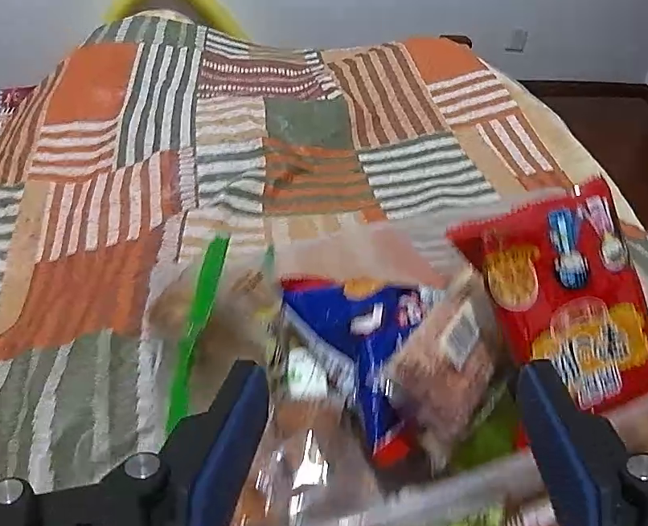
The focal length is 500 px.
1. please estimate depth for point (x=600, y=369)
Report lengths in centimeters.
The range from the camera to point (x=600, y=369) is 19.1 centimeters.
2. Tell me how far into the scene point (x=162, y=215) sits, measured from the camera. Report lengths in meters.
Point (x=162, y=215) is at a depth of 0.479 meters.
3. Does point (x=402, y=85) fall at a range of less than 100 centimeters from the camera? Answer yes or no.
yes
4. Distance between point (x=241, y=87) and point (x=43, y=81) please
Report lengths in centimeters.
Straight-line distance, point (x=241, y=87) to point (x=43, y=81): 31.4 centimeters.
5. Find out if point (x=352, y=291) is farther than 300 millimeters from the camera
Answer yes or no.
no
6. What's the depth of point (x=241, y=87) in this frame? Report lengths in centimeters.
In this image, the depth of point (x=241, y=87) is roughly 67.5 centimeters.
